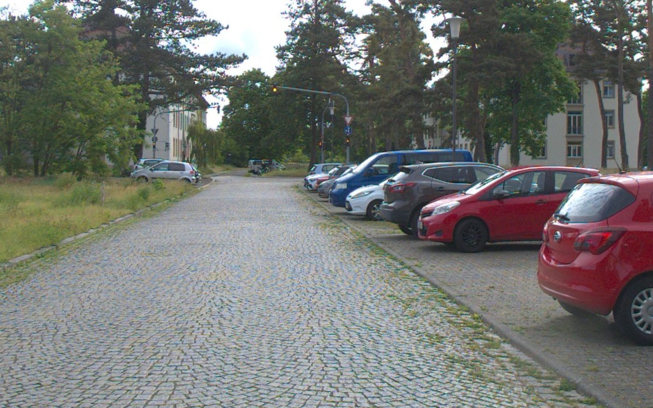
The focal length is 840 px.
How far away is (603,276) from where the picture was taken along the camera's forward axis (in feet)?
24.6

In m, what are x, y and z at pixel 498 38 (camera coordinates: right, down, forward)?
(10.48, -9.60, 50.50)

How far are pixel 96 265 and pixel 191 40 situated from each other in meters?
59.3

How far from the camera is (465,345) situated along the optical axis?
24.9 feet

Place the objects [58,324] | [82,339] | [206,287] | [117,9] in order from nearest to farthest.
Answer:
[82,339] → [58,324] → [206,287] → [117,9]

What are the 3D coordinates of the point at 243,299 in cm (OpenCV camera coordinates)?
(-92, 99, 928)

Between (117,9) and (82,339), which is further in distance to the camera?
(117,9)

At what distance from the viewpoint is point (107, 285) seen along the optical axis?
10.5 meters

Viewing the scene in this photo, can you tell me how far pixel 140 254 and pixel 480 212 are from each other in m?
6.05

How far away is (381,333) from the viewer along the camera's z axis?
302 inches

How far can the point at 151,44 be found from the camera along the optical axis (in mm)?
71694

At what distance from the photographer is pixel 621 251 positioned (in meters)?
7.49

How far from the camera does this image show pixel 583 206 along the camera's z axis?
8.71m

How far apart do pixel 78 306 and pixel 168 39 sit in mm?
64087

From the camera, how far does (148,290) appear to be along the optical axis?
10115mm

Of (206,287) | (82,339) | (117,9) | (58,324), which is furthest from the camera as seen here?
(117,9)

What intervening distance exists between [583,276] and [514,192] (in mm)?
7488

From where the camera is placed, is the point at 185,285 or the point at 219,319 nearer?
the point at 219,319

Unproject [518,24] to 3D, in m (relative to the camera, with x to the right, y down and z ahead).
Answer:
(13.64, -12.15, 58.98)

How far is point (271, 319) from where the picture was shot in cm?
812

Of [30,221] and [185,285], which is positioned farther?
[30,221]

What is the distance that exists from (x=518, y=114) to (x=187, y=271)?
170ft

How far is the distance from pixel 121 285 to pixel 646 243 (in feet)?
20.6
